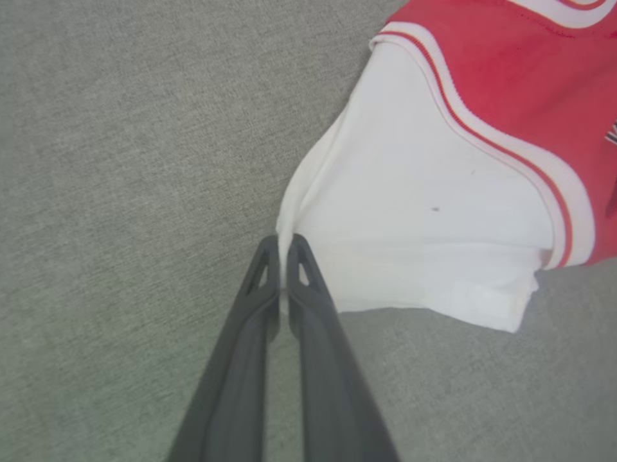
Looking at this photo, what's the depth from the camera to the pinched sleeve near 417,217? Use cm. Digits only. 14.1
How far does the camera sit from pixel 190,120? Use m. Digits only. 0.144
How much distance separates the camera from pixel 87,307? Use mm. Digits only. 126
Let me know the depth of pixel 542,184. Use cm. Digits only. 14.8
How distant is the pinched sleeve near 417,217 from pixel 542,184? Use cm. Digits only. 6.4
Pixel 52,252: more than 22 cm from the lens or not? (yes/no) no
